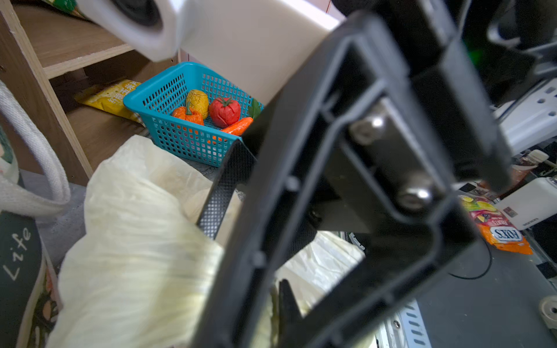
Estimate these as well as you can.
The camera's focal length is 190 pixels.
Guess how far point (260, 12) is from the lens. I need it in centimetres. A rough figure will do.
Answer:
Around 6 centimetres.
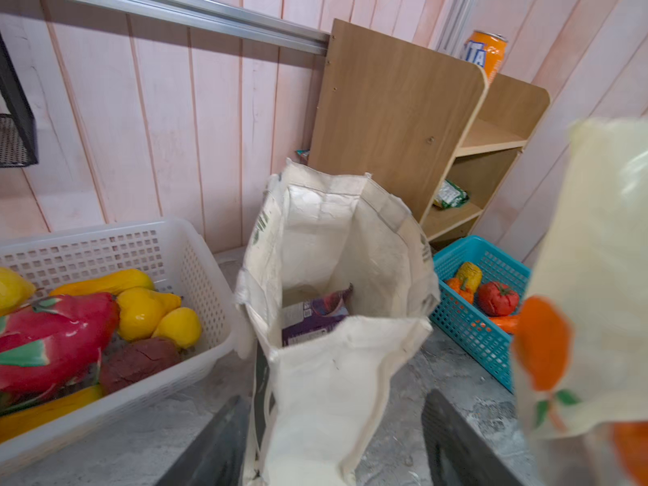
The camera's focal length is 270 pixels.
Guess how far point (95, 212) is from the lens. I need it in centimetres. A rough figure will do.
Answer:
Around 43 centimetres.
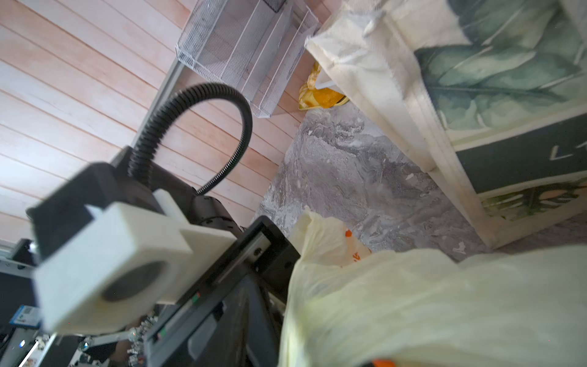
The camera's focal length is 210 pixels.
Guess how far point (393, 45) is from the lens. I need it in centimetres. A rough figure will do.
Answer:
Around 11 centimetres.
